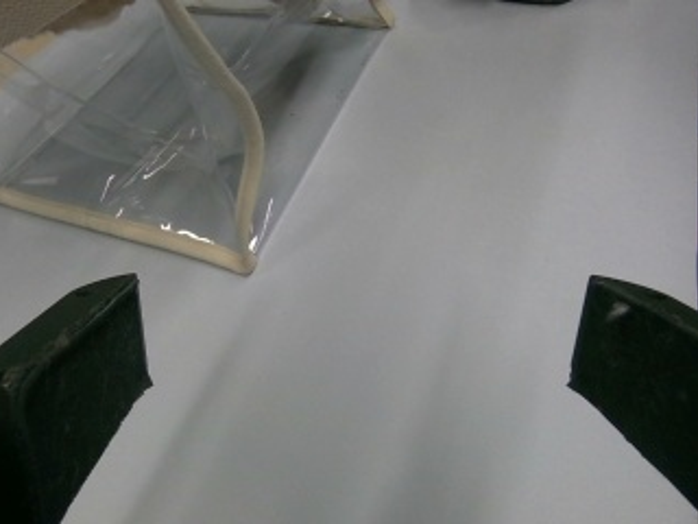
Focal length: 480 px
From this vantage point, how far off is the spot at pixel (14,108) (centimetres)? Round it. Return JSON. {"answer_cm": 36}
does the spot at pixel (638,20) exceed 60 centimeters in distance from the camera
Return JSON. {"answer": false}
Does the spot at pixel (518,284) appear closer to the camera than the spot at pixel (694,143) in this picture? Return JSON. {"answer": true}
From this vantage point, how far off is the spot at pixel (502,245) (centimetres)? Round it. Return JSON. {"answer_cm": 26}
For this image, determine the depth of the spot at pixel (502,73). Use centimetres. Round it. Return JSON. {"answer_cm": 34}
